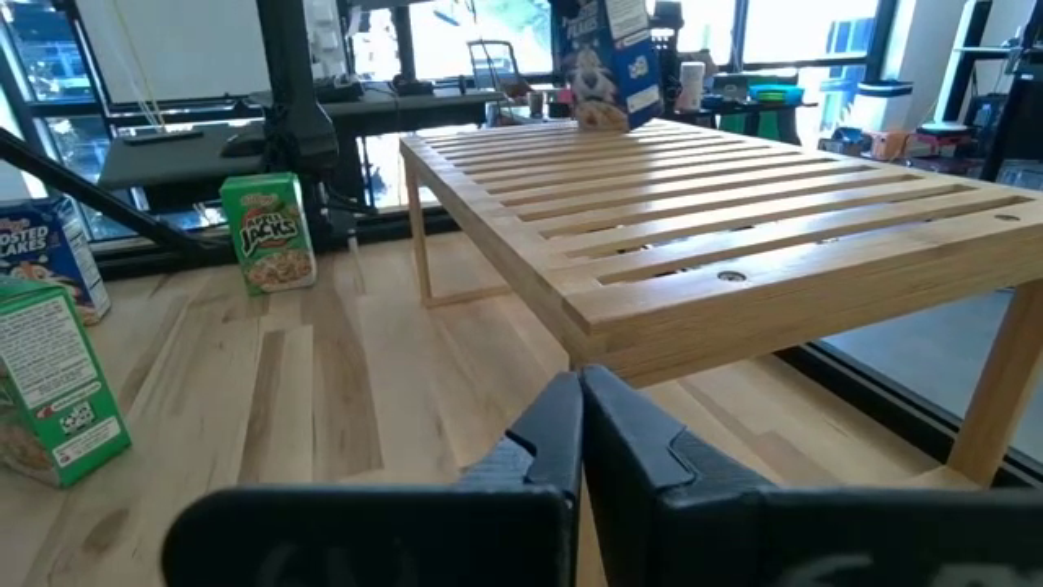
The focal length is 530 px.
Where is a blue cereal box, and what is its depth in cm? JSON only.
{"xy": [610, 59], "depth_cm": 43.9}
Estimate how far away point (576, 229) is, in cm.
22.8
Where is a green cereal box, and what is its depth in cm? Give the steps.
Pixel: (62, 431)
Endpoints: (65, 291), (65, 485)
Size in pixels = 485 - 291 = 194 px
Real size ≈ 12.2 cm
Depth = focal length * real size / size in pixels = 530 * 12.2 / 194 = 33.3 cm
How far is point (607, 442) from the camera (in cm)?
7.8
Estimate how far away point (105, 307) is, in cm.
54.9
